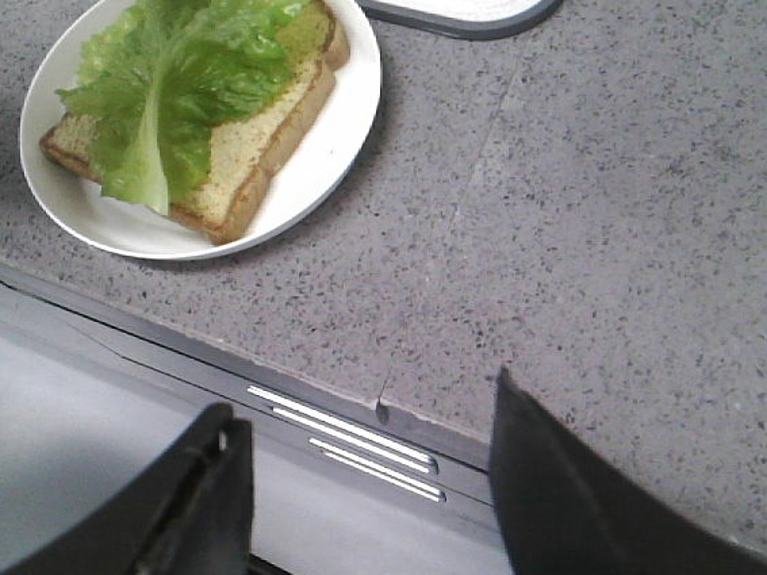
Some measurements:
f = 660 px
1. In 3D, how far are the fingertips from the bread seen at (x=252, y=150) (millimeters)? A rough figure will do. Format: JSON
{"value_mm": 216}
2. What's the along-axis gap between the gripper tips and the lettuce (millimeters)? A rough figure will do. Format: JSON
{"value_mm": 225}
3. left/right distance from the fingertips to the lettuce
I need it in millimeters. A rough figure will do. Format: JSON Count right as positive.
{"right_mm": -80}
